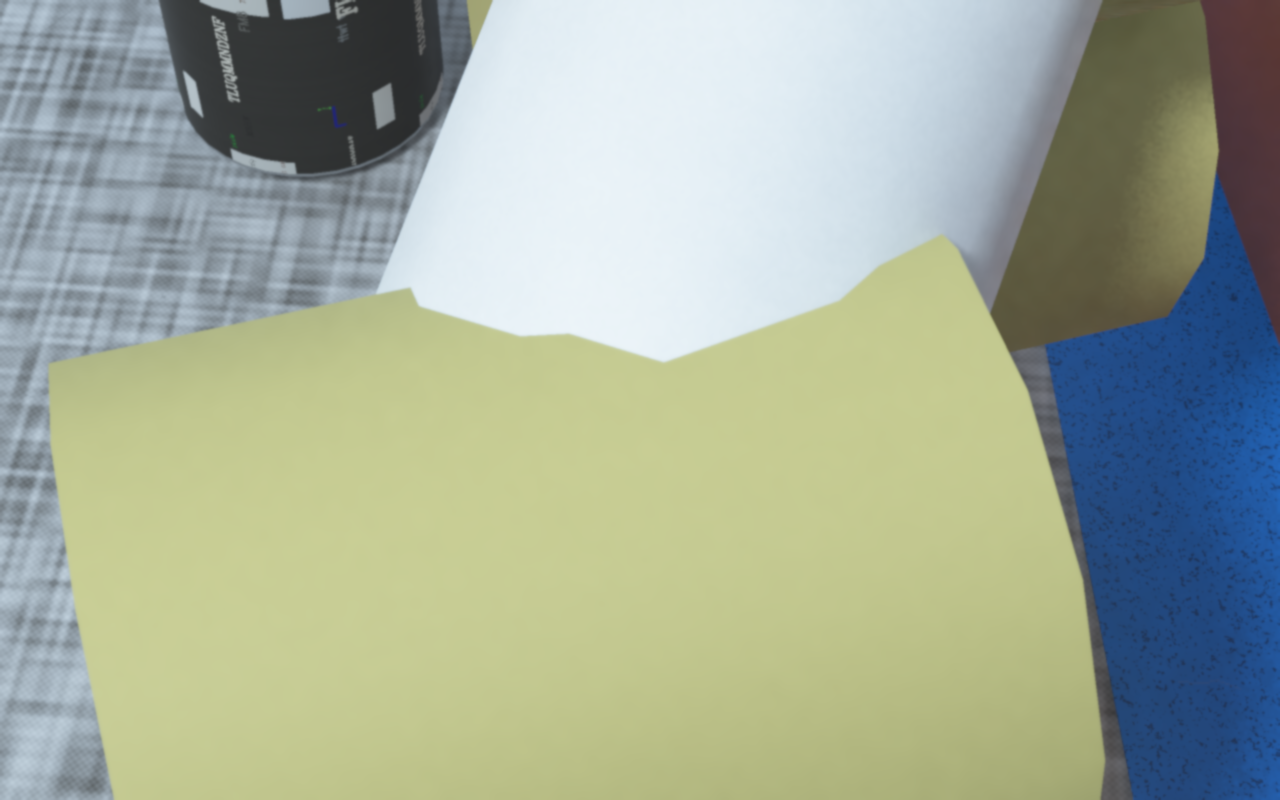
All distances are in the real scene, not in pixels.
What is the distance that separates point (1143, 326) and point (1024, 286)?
0.195 meters

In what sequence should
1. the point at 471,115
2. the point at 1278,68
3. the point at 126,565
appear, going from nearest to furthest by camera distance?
1. the point at 126,565
2. the point at 471,115
3. the point at 1278,68

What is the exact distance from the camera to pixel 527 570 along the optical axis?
0.207 metres

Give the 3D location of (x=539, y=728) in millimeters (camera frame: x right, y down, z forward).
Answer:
(-9, 31, 205)

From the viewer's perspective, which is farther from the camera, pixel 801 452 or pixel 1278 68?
pixel 1278 68

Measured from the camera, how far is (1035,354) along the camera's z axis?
19.91 inches

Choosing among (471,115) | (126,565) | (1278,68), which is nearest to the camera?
(126,565)

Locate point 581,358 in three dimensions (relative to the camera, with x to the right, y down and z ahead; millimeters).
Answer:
(-6, -4, 220)

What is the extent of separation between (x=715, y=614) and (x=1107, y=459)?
0.968 ft

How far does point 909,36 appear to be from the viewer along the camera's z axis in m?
0.227

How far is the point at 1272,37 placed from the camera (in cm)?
49.5

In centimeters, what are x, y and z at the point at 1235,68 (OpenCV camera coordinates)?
(14.2, -7.9, 52.0)

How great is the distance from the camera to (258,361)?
0.224 m

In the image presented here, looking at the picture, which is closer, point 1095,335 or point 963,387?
point 963,387

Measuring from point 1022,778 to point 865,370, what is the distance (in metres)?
0.044

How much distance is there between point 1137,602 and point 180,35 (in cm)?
25.3

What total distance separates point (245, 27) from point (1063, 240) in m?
0.237

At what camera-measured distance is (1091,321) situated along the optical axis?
342 mm

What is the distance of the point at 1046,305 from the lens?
13.03 inches

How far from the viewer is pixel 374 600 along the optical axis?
0.672 feet

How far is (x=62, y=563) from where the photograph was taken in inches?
18.49

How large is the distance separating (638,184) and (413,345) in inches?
1.11

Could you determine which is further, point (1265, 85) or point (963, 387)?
point (1265, 85)
